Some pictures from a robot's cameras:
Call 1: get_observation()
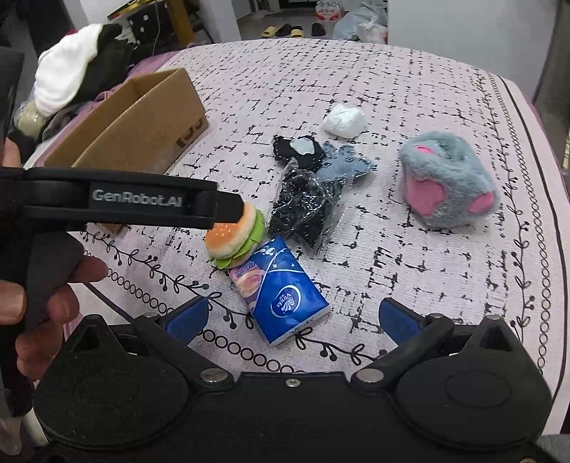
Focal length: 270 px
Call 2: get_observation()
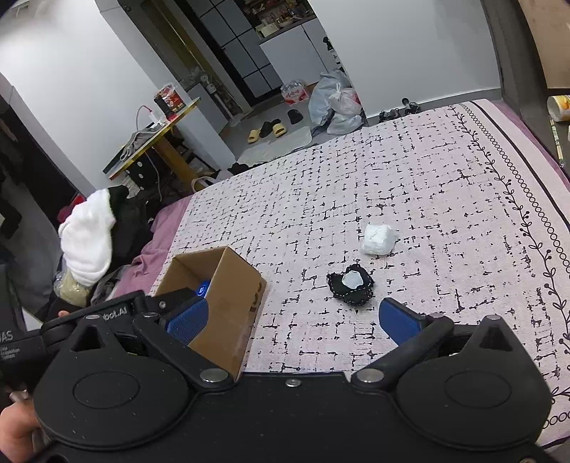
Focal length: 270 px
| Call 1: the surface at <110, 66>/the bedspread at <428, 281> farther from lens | the surface at <110, 66> |
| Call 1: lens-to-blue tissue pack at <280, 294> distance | 7 in |
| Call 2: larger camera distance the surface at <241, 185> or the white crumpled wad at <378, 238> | the surface at <241, 185> |
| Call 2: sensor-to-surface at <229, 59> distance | 108 in |
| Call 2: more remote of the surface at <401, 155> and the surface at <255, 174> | the surface at <255, 174> |
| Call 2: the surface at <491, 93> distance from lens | 42 in |
